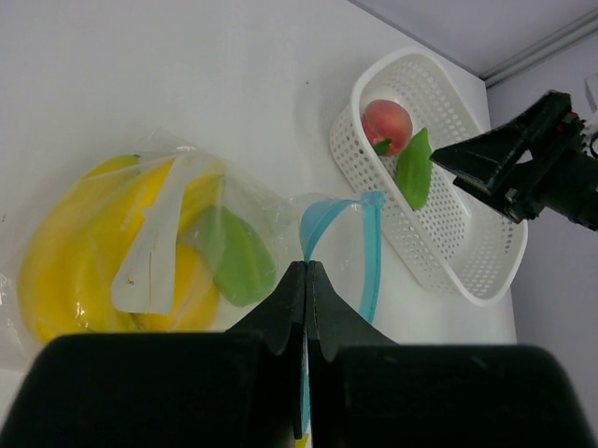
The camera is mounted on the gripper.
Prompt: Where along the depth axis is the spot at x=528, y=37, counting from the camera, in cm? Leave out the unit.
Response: 70.0

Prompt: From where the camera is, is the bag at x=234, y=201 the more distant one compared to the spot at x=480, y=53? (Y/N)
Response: N

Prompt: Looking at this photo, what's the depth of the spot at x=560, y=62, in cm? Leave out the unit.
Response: 69.7

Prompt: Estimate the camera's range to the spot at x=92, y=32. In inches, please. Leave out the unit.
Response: 14.3

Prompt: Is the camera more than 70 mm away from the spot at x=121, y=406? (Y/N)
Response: N

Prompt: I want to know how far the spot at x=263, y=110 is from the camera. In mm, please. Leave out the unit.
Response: 453

